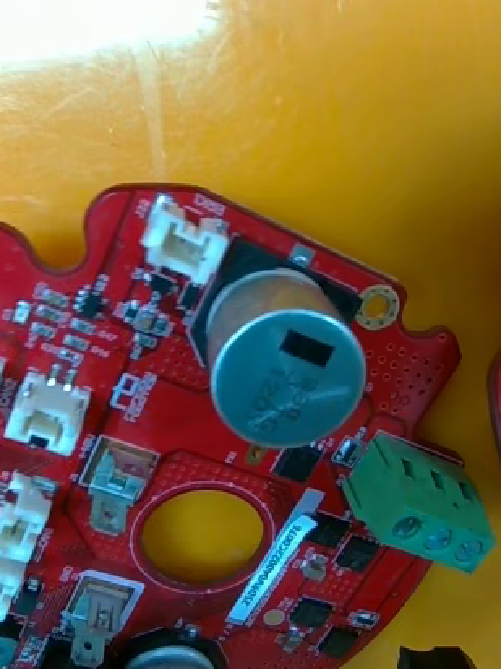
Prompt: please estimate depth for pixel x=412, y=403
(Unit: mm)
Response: Looks like 89 mm.

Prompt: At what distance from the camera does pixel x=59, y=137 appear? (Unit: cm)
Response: Approximately 8.2 cm.

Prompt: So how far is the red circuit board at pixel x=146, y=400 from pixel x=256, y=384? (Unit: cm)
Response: About 2.1 cm apart.

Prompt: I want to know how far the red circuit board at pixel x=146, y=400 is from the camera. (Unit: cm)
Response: Estimated at 8.3 cm.

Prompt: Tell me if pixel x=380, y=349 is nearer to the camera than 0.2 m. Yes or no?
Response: yes

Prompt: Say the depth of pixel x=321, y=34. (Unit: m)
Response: Depth: 0.078 m.

